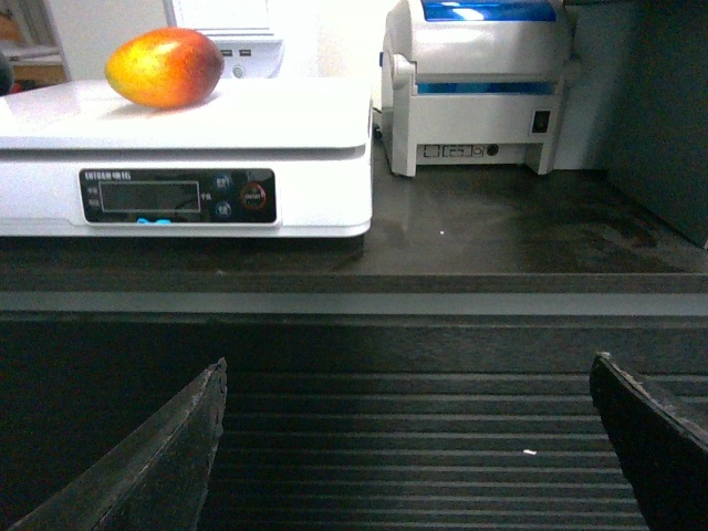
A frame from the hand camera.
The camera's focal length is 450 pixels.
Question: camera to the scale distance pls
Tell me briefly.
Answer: Roughly 29.2 centimetres.

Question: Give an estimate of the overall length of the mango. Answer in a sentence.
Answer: That's around 9.2 centimetres.

